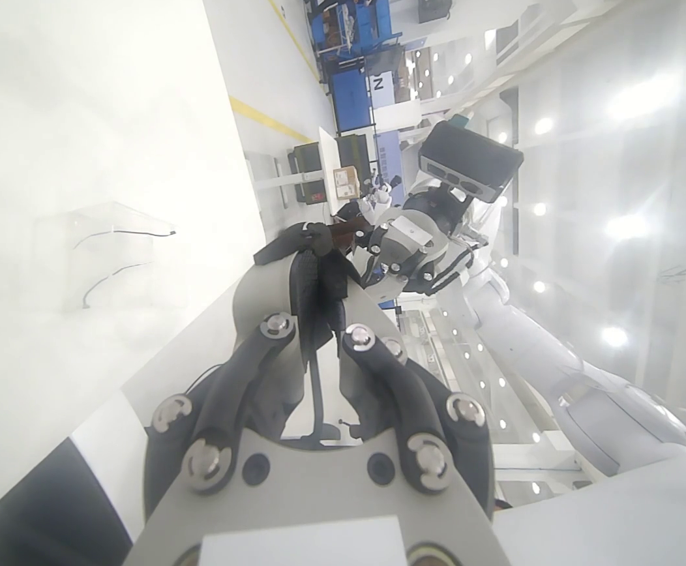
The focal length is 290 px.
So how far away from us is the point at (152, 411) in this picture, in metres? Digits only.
1.084
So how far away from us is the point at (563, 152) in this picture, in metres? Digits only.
4.556
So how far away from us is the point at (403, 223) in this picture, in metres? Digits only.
0.278
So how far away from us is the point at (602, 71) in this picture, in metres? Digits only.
3.921
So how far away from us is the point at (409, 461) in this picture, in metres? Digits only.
0.064
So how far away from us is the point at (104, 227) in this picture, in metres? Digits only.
0.267
